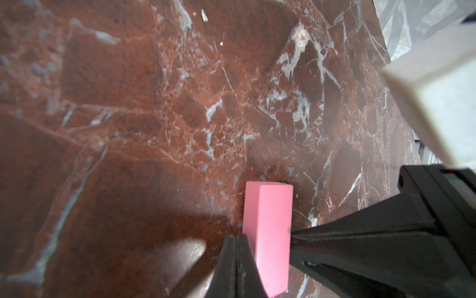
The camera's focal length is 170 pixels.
Estimate how far the pink block at (267, 232) sits to the left or right of the gripper tips. Give it in cm. Leave out the unit. Positive means left. -> -1.8
As viewed from the wrist camera, by how much is the pink block at (267, 232) above or below the gripper's line? Give it in cm. Leave out the unit. Use signs: + is down. -> -0.5
